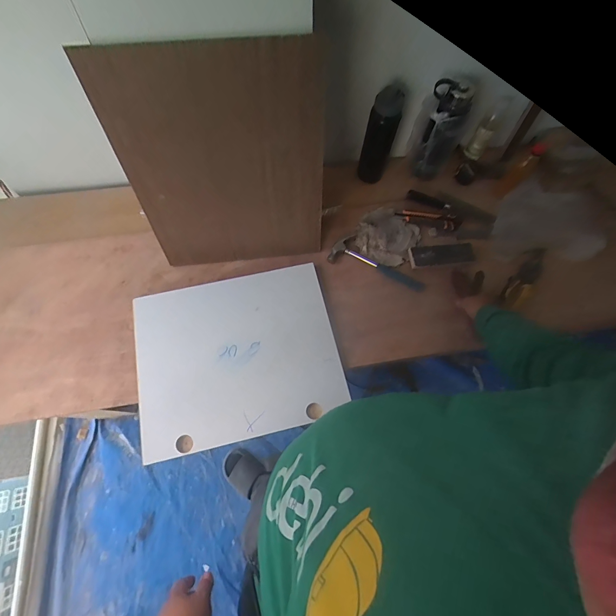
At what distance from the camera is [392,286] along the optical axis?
853 millimetres

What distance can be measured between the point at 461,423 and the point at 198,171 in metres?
0.671

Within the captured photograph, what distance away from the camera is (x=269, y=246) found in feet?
2.861

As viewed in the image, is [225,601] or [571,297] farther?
[225,601]

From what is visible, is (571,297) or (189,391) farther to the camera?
(571,297)

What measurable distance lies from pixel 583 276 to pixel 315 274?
0.680 m

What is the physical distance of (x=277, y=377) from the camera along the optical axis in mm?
784

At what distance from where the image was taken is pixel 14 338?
2.637 ft

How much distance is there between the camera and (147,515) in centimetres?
124.3

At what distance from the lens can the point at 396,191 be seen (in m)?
1.052

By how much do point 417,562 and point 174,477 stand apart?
4.515 ft

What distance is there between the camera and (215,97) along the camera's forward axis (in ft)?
1.912

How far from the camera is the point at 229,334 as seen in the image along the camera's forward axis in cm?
78.6

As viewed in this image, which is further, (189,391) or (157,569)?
(157,569)

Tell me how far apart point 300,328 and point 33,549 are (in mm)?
1286

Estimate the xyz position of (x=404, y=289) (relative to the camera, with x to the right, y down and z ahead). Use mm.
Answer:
(250, -49, 859)

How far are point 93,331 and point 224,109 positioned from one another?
0.608m

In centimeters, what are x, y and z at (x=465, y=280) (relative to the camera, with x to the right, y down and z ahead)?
(41.4, -7.2, 86.6)

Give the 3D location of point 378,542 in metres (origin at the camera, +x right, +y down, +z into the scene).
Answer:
(0.039, 0.129, 0.182)

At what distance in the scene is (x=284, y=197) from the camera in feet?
2.477

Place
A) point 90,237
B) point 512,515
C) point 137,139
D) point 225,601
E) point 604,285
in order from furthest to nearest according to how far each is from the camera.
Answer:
point 225,601
point 90,237
point 604,285
point 137,139
point 512,515

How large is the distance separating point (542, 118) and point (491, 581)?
1176 millimetres

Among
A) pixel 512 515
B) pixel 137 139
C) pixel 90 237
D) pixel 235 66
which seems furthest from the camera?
pixel 90 237
